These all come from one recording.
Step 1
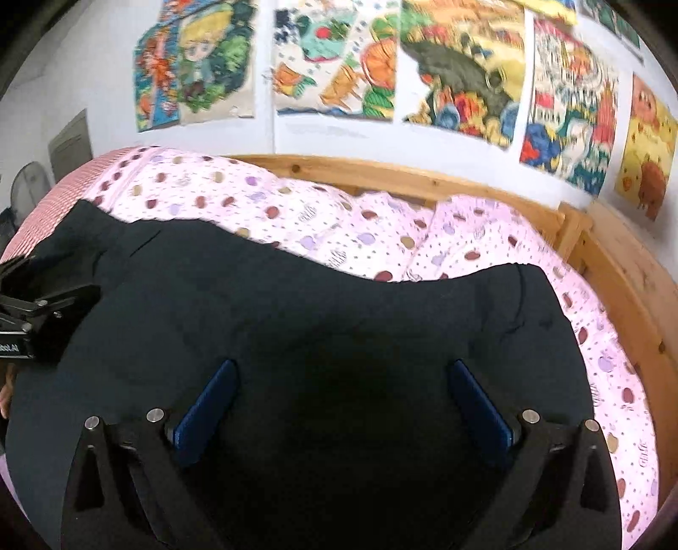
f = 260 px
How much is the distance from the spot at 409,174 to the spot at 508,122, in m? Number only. 0.253
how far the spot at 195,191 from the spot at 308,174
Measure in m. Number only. 0.251
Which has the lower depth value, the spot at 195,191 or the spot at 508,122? spot at 195,191
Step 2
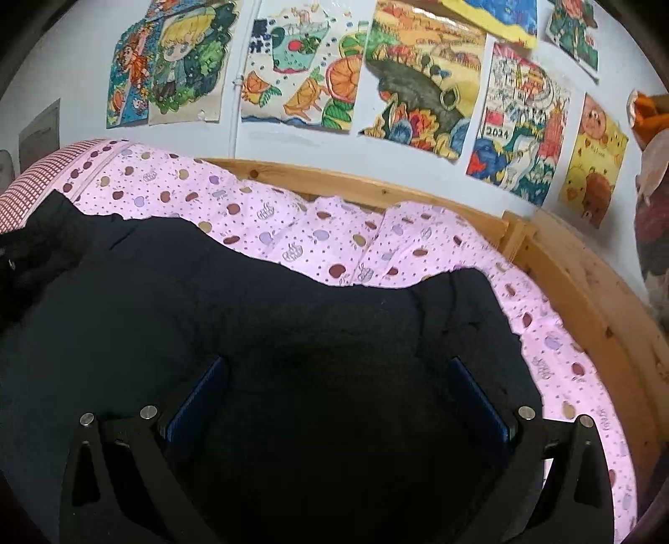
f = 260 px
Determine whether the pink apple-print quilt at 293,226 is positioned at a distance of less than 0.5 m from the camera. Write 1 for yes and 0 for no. 1
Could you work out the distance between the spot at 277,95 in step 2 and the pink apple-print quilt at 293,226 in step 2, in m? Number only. 0.377
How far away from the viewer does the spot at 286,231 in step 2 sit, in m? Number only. 0.297
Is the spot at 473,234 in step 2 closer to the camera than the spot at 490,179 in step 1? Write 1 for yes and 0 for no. 1
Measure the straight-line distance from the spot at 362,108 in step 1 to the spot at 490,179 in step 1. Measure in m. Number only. 0.303
